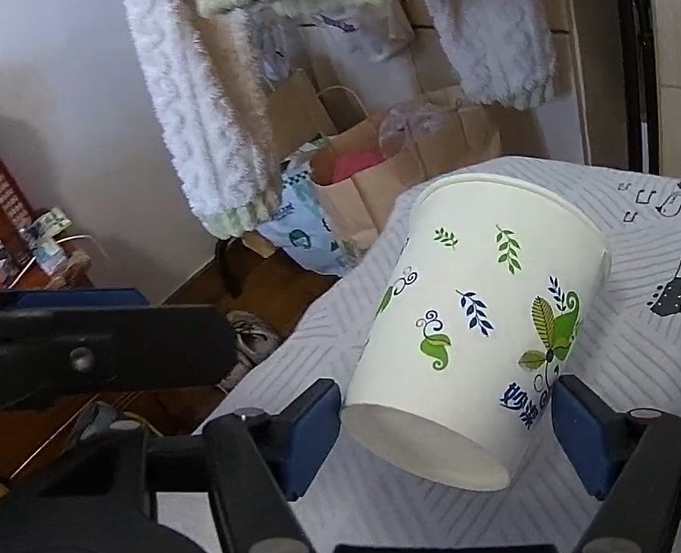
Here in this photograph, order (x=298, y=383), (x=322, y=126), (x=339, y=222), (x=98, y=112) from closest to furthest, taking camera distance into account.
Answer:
(x=298, y=383)
(x=339, y=222)
(x=98, y=112)
(x=322, y=126)

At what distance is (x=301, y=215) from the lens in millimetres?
1086

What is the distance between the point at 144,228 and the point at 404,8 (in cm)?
79.1

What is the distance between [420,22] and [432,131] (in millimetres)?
333

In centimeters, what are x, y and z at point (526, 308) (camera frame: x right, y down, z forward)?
(4.4, 0.8, 13.0)

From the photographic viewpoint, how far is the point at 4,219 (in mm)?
860

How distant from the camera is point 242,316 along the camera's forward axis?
133.1cm

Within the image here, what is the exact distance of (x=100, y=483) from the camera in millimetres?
82

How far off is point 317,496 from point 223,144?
0.632 meters

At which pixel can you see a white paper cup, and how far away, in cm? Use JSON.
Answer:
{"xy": [475, 333], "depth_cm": 12.8}

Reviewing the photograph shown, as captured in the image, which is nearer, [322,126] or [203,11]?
[203,11]

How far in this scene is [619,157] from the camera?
1.057 m

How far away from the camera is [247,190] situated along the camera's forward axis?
0.806 m

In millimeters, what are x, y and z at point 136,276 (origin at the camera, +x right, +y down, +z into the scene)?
(-513, 2, 1351)

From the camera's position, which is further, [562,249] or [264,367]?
[264,367]

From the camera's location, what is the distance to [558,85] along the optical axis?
0.915 metres

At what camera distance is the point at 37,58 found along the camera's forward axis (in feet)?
3.322

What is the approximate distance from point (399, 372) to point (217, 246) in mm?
1368
